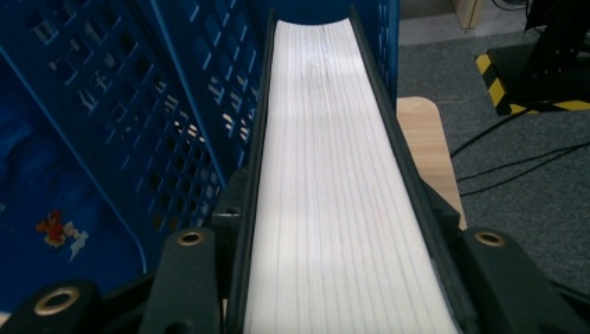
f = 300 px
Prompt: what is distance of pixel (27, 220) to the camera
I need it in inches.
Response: Somewhere near 6.7 inches.

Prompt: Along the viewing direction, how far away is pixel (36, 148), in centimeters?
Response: Estimated at 17.3 centimeters.

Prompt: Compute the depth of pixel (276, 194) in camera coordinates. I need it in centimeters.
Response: About 8.4 centimeters.

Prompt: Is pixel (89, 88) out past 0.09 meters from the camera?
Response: Yes

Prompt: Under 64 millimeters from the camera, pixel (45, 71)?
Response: No

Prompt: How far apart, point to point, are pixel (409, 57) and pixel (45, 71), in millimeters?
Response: approx 1390 millimeters

